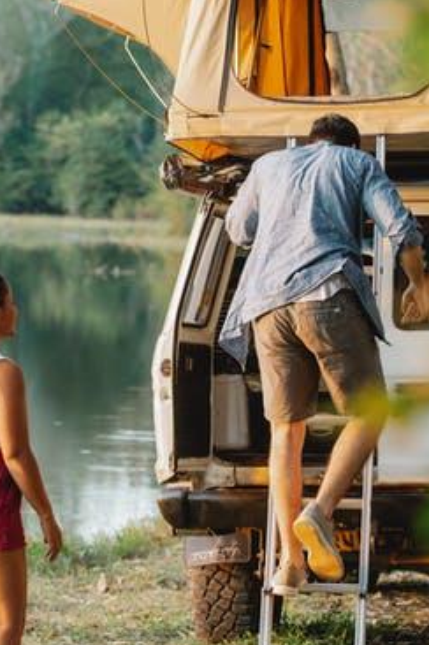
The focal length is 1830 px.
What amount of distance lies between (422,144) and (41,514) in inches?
114

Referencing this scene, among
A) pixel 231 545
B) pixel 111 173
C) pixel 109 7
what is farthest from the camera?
pixel 111 173

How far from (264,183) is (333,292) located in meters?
0.52

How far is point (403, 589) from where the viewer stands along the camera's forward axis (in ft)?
32.5

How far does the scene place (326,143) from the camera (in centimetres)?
672

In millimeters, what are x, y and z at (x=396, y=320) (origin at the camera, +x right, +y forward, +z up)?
(734, 7392, 7)

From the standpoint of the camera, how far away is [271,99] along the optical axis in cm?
804

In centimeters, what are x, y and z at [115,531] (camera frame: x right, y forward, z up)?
(-75, 1399, -157)

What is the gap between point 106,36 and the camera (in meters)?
65.4

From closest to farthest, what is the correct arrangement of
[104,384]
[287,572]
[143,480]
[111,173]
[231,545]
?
[287,572] < [231,545] < [143,480] < [104,384] < [111,173]

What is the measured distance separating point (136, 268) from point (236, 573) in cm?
4381

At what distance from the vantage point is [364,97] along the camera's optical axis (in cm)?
783

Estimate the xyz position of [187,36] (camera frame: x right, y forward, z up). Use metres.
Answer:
(-0.13, 8.45, 1.33)

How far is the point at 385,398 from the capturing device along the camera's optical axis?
3.31ft

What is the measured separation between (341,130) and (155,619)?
2.98 m

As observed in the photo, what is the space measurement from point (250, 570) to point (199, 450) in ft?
1.86

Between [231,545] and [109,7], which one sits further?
[109,7]

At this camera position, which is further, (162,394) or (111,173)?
(111,173)

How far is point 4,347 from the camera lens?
2929 cm

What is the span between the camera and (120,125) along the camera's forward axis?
68227mm

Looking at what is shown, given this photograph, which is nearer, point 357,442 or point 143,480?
point 357,442

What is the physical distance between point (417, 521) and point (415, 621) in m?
7.93

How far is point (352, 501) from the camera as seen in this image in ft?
22.7
